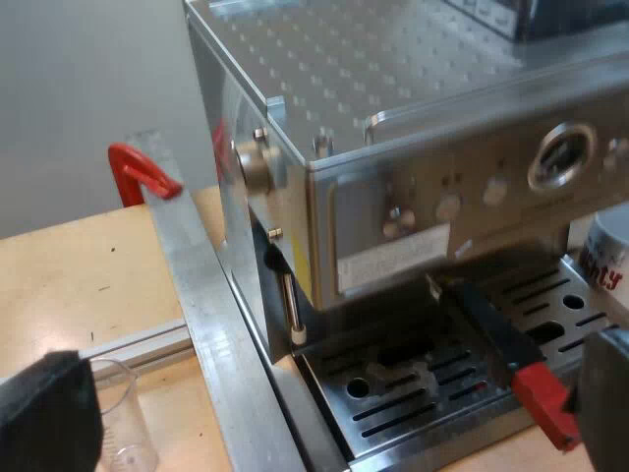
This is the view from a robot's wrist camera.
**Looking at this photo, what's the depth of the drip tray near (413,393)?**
491 mm

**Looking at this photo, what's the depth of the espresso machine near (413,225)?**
321 mm

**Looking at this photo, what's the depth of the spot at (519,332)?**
357 mm

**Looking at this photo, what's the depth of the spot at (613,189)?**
379 mm

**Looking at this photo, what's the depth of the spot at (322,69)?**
346 mm

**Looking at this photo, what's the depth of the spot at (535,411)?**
328 mm

